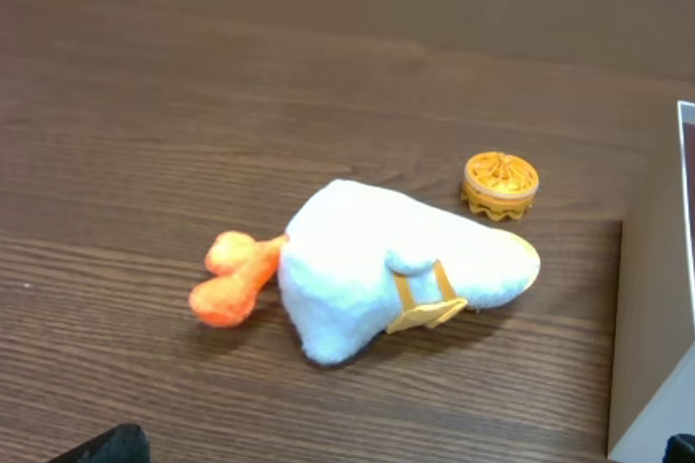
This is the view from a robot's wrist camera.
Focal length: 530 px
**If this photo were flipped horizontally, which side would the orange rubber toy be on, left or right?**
right

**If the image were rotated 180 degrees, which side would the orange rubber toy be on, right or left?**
right

